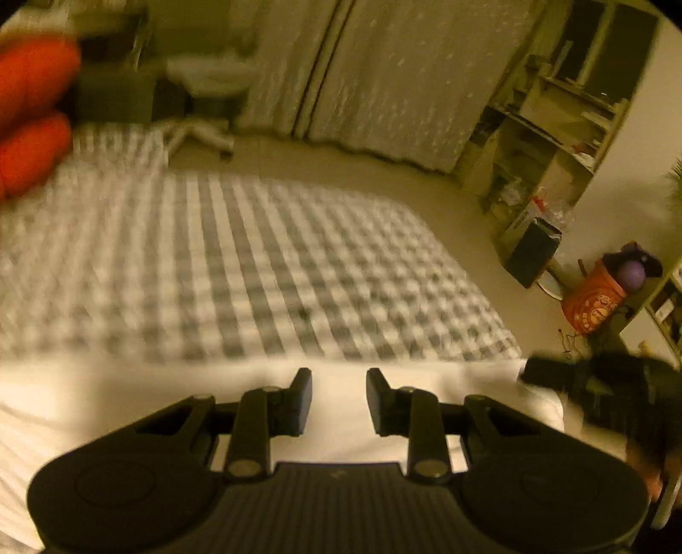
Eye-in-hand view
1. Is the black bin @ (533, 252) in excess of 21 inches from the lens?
Yes
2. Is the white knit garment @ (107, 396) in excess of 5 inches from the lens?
Yes
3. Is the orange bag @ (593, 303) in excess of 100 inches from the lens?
No
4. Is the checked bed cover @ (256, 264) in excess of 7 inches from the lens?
Yes
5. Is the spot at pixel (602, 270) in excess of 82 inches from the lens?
No
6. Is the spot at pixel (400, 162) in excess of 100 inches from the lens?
No
